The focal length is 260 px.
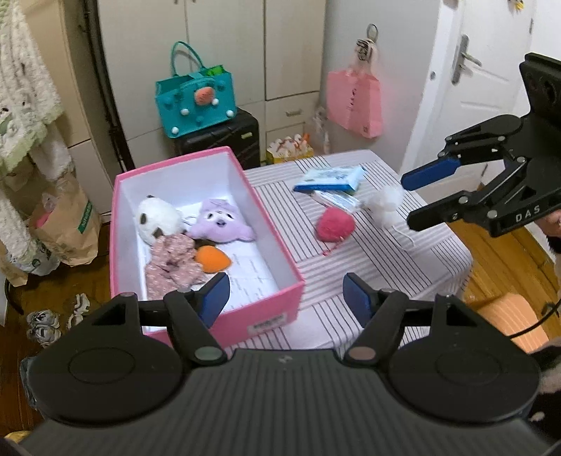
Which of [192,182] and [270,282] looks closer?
[270,282]

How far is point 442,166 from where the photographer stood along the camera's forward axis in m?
0.196

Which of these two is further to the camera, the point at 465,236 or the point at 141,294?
the point at 465,236

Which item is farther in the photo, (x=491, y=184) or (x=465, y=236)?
(x=465, y=236)

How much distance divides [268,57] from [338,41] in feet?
1.237

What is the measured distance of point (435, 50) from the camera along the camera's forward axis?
676mm

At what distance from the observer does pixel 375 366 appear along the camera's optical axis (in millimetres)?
56

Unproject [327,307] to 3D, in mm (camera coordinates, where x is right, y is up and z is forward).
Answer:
(63, -129, 355)

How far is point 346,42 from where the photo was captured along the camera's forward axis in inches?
41.30

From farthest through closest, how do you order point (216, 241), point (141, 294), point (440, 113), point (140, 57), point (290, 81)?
point (290, 81) > point (440, 113) > point (140, 57) > point (216, 241) > point (141, 294)

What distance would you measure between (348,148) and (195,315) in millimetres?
1366

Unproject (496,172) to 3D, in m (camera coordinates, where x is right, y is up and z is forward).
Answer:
(1.479, 0.307, 1.348)

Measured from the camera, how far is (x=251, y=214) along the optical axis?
1.290 feet

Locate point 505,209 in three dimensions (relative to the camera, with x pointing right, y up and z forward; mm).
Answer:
(139, 4, 120)

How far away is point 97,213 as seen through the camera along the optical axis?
1057mm

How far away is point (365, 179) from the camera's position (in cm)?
57.1

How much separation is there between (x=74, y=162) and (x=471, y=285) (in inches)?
82.98

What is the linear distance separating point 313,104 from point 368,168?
38.42 inches

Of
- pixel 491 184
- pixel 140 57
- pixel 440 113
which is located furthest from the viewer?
pixel 440 113

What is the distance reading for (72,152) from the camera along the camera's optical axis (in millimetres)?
929

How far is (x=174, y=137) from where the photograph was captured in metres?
0.928

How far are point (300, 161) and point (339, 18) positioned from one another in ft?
3.229

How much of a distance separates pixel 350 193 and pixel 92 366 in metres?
0.516
